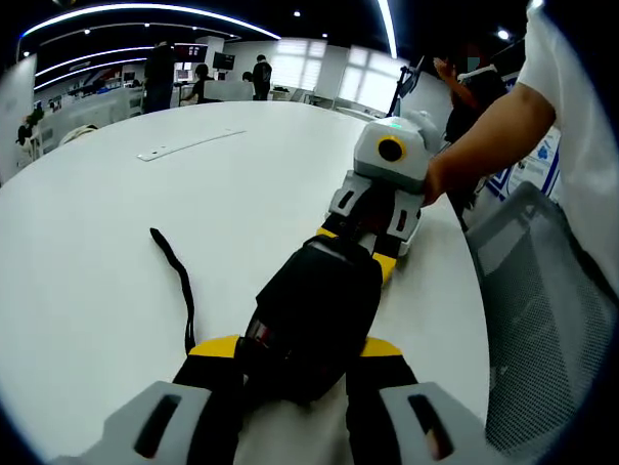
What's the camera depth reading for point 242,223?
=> It's 0.220 m away.
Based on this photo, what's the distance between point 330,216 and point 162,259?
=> The distance is about 0.162 m.
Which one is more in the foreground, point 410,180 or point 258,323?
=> Point 258,323 is nearer.
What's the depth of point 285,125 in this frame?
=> That's 0.679 m.
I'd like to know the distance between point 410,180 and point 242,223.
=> Best guess: 0.180 m.
